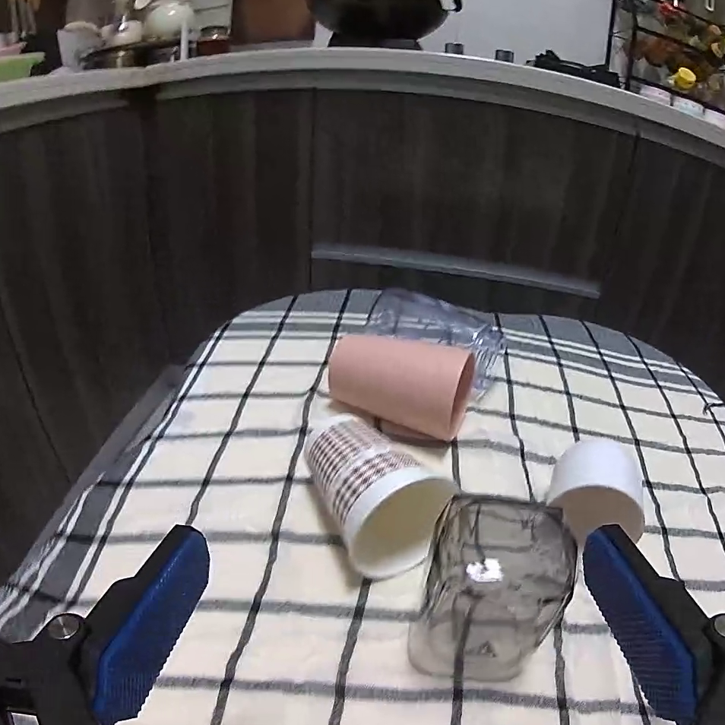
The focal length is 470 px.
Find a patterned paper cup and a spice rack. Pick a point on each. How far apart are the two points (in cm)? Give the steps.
Patterned paper cup: pixel (386, 504), depth ≈ 23.6 cm
Spice rack: pixel (656, 38), depth ≈ 79.6 cm
Difference in the image plane ≈ 120.3 cm
Depth difference = 79.6 − 23.6 = 56.0 cm
Straight-line distance = √(difference in the image plane² + depth difference²) = √(120.3² + 56.0²) = 132.7 cm
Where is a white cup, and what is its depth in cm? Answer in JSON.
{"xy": [597, 480], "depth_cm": 25.7}
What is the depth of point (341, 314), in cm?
53.5
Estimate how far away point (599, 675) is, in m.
0.22
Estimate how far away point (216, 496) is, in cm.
30.2
